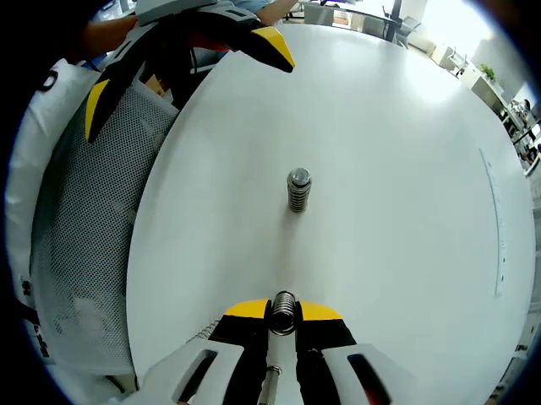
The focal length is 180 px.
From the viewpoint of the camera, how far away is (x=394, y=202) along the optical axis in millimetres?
156

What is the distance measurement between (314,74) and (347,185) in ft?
0.664

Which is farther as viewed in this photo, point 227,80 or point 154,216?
point 227,80

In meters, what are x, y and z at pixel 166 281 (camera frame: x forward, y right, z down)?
(0.153, -0.117, 0.069)

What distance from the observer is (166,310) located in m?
0.144

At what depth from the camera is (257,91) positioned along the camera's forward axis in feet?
0.691

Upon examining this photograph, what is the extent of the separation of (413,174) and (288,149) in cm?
15.0

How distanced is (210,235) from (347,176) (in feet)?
0.475

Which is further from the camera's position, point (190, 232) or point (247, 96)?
point (247, 96)

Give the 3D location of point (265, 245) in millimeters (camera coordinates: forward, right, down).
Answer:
(156, -11, 26)

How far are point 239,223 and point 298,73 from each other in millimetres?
250

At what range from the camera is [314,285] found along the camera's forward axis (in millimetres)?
144

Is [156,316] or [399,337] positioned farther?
[156,316]

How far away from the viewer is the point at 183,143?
0.641 feet

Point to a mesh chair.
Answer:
[85,212]

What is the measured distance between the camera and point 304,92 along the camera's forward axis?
20.4 centimetres

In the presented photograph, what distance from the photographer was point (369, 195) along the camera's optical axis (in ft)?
0.526

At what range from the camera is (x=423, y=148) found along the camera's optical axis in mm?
171
